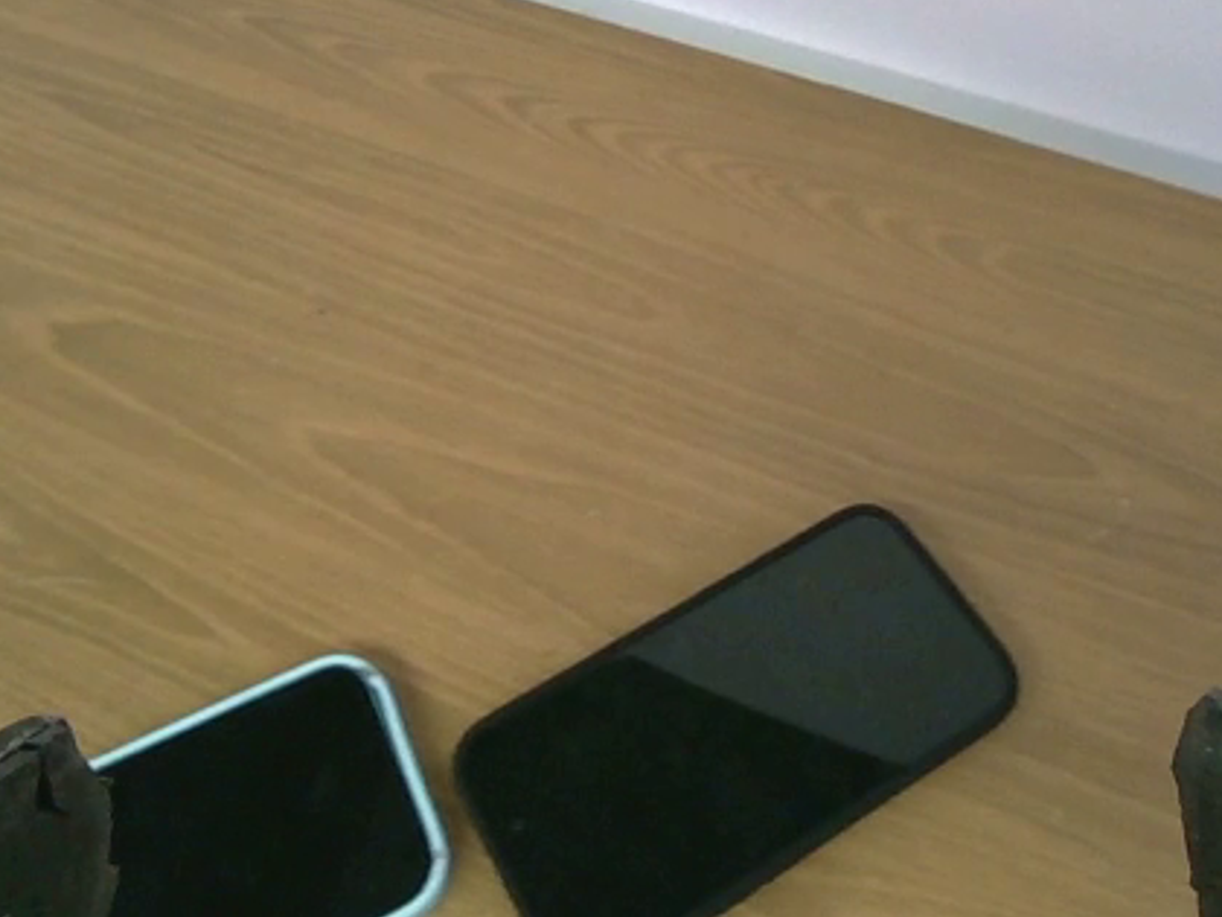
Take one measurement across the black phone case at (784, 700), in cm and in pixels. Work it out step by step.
True size ≈ 14.9 cm
Edge pixels: (504, 877), (960, 590)
Size in the image = √((960 − 504)² + (877 − 590)²) = 539 px
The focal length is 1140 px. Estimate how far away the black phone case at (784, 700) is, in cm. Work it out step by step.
Depth = focal length × true size / size in the image = 1140 × 14.9 / 539 = 31.5 cm
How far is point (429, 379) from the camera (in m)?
0.388
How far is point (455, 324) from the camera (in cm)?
40.1
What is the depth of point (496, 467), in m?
0.369
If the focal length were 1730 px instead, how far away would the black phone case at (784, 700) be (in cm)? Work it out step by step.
Depth = focal length × true size / size in the image = 1730 × 14.9 / 539 = 47.8 cm
